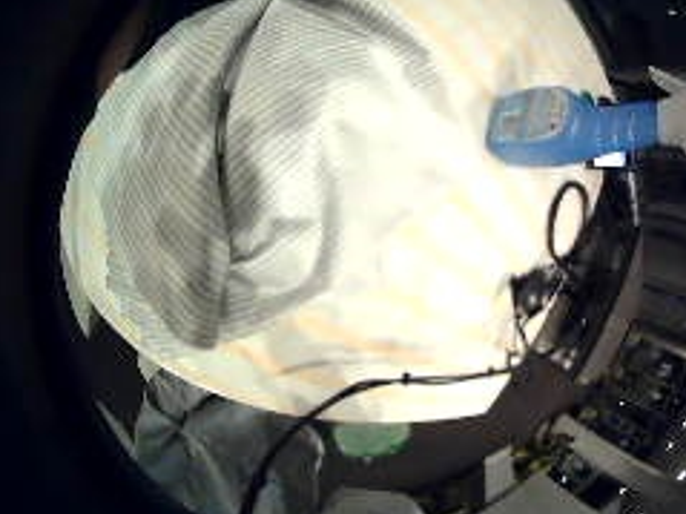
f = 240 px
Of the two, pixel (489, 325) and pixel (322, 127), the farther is pixel (489, 325).
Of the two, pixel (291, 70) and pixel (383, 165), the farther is pixel (383, 165).
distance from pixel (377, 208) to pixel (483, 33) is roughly 25.8 cm
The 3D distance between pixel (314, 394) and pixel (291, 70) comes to 32.3 cm.
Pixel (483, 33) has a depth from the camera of 15.4 cm.
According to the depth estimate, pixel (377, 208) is 18.9 cm from the camera.
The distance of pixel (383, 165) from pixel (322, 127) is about 5.8 cm.
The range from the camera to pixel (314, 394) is 26.3 cm.
